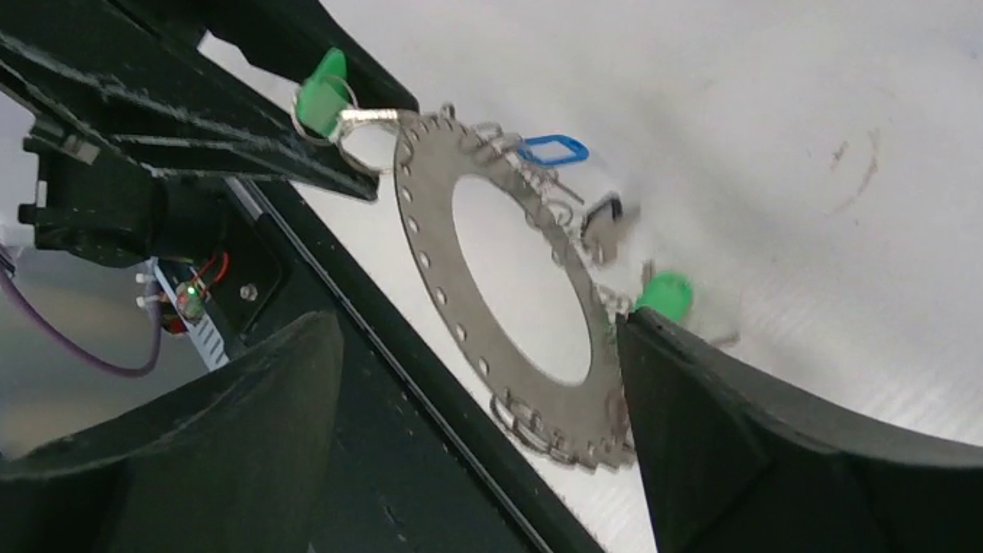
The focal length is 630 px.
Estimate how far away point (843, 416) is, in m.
0.084
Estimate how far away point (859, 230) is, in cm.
29.9
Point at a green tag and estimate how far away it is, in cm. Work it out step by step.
Pixel: (322, 103)
Opposite edges: (307, 79), (349, 105)
Size in pixels = √((349 - 307)² + (105 - 79)²) = 49 px
True size ≈ 1.3 cm
Depth = focal length · true size / size in pixels = 630 · 1.3 / 49 = 16.7 cm
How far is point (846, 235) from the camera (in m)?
0.301
